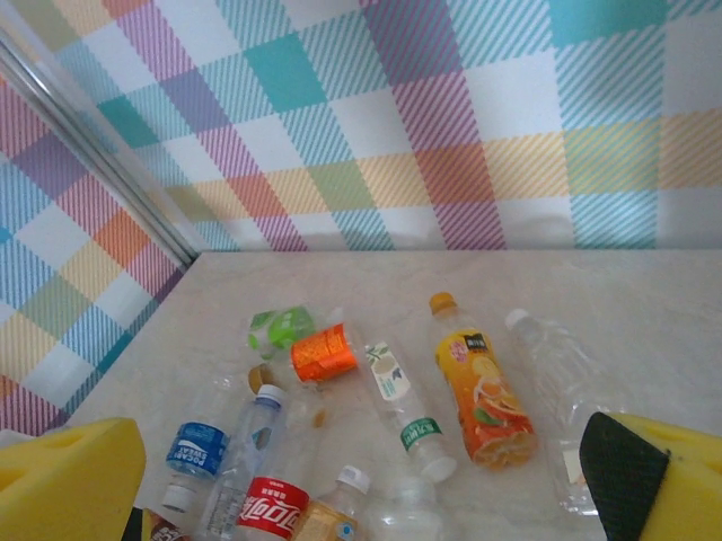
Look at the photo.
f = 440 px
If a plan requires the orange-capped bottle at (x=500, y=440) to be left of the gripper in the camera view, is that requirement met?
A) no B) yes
A

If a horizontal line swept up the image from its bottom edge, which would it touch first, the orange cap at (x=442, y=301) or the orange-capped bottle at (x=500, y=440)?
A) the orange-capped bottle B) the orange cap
A

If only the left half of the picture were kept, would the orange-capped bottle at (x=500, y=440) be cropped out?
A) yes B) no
A

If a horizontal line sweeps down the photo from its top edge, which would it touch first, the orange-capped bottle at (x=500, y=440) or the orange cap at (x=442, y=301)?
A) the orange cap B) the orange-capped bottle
A

